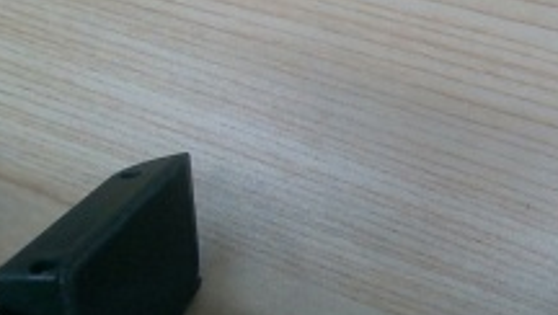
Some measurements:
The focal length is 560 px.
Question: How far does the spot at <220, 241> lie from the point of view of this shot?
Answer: The depth is 10.6 cm.

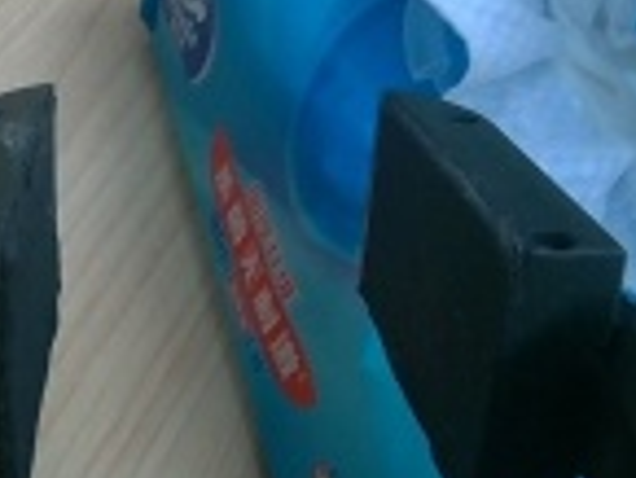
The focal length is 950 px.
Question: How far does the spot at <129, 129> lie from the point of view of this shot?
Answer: The depth is 23.3 cm.

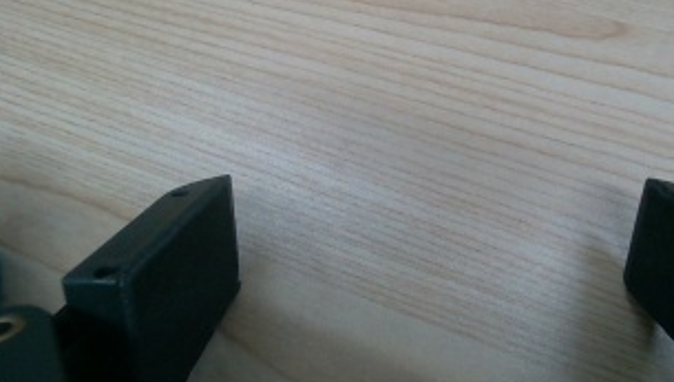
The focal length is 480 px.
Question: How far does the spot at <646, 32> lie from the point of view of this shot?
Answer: The depth is 12.3 cm.

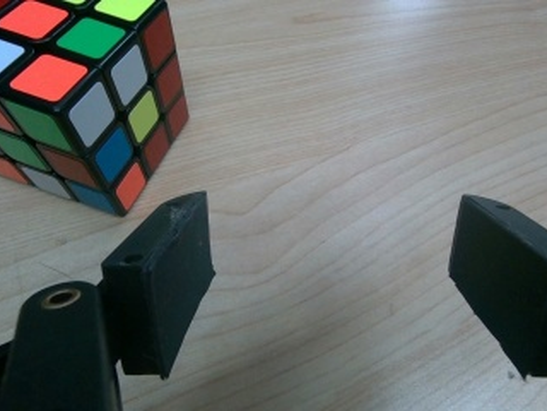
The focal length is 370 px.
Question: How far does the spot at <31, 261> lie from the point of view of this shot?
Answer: The depth is 13.3 cm.

